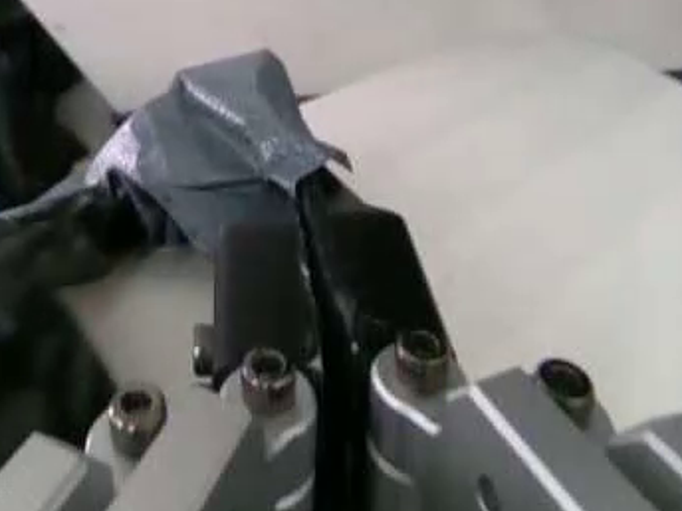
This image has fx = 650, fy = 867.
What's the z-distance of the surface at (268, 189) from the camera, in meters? 0.137 meters.
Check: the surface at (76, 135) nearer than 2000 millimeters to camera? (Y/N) Y
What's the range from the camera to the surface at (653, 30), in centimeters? 48.5 centimeters, roughly.
